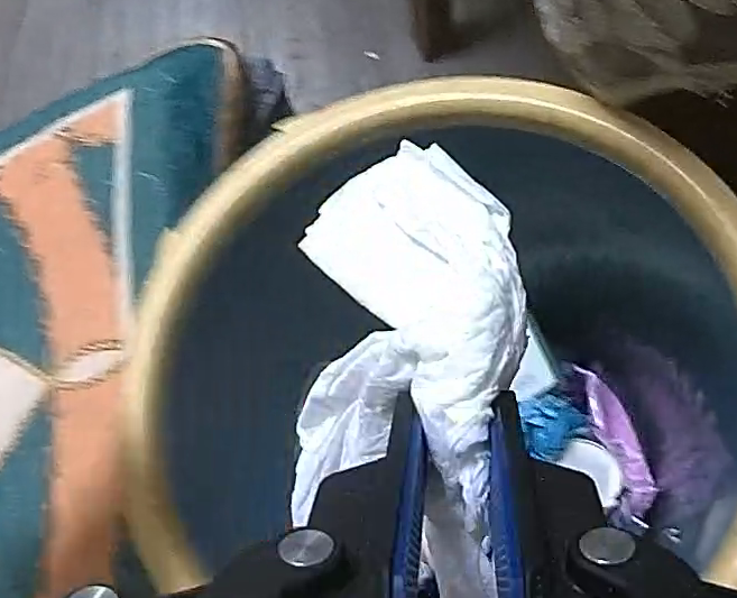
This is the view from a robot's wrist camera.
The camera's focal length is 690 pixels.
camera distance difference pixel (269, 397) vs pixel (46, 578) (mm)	69
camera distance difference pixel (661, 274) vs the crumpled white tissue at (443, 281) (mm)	148
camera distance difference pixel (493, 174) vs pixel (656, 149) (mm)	63
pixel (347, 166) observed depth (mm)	301
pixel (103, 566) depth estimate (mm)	278
